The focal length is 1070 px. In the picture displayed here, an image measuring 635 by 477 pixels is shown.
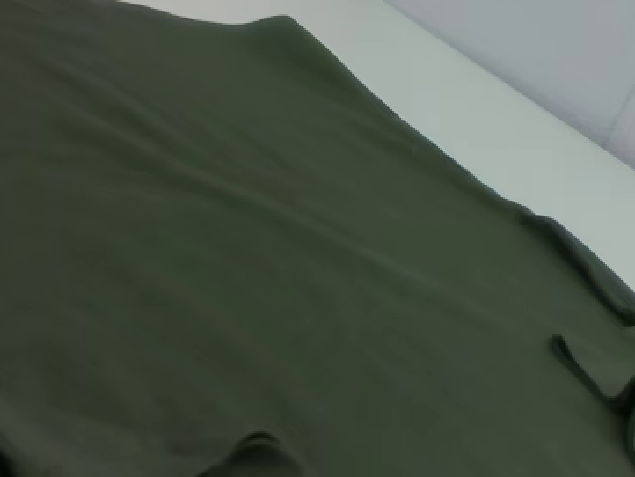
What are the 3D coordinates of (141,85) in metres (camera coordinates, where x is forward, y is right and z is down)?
(0.634, -0.102, -0.089)

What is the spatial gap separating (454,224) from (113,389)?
0.338 metres

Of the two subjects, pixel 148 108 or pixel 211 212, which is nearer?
pixel 211 212

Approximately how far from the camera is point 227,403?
0.366m

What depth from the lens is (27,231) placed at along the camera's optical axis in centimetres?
42.3

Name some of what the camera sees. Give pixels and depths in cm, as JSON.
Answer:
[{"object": "shirt", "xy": [262, 273], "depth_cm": 47.3}]

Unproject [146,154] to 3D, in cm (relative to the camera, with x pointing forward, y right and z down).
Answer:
(53.8, -8.4, -4.2)

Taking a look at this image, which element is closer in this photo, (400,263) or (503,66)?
(400,263)

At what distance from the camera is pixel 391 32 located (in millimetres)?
1114

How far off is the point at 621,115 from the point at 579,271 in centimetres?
46.1

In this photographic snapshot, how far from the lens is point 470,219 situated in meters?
0.663

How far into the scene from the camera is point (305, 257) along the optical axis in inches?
19.99

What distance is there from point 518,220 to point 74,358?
0.402 m

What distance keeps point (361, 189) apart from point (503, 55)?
0.583m

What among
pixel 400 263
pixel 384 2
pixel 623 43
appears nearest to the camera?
pixel 400 263

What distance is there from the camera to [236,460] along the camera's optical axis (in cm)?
33.4

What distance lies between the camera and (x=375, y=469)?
14.45 inches

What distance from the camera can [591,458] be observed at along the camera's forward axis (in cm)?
44.0
